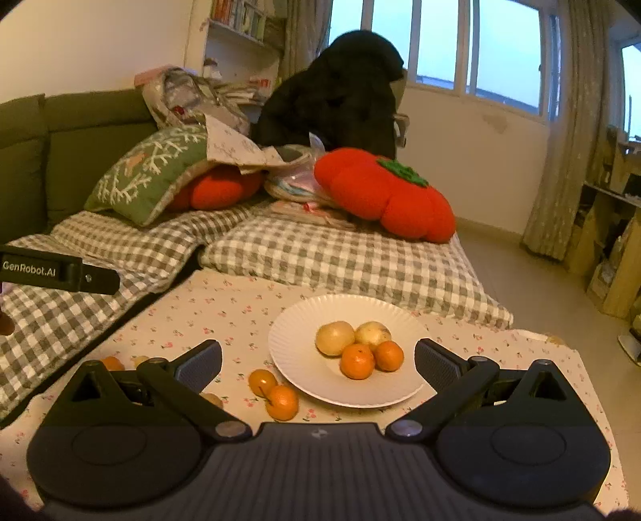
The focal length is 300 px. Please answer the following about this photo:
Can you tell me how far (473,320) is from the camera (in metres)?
0.481

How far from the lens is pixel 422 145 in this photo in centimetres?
206.5

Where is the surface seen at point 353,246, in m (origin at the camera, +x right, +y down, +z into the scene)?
(0.068, -0.049, 0.563)

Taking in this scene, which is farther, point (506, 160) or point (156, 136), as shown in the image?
point (506, 160)

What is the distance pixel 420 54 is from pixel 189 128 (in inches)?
81.80

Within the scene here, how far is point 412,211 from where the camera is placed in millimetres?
576

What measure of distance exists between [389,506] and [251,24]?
2.213 m

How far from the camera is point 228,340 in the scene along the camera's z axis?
15.77 inches

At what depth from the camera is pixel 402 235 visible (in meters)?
0.601

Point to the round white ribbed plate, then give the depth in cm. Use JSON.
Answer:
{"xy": [297, 361], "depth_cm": 34.1}

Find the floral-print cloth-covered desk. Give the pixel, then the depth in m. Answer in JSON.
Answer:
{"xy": [224, 305], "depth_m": 0.471}

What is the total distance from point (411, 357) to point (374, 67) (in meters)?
1.335

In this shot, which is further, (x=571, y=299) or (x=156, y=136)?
(x=571, y=299)

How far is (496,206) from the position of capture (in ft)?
6.664

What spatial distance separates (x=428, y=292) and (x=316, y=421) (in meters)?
0.308

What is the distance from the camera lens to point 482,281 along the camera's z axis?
1476 mm

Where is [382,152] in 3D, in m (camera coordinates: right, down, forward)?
(0.247, -0.461, 1.063)

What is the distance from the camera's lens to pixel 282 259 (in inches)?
21.16

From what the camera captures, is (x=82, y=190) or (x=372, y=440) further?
(x=82, y=190)
